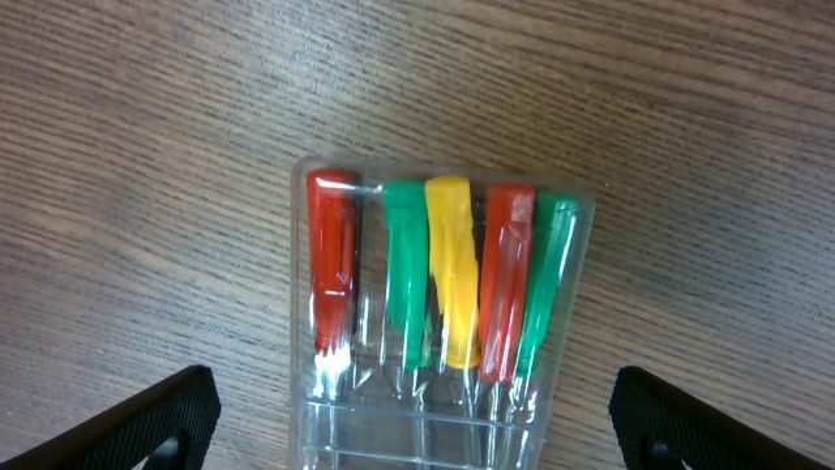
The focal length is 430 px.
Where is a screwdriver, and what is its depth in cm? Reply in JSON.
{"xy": [453, 263], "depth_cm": 10.8}
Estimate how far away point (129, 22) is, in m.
0.112
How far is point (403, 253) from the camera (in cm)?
11.1
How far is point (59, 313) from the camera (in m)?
0.138
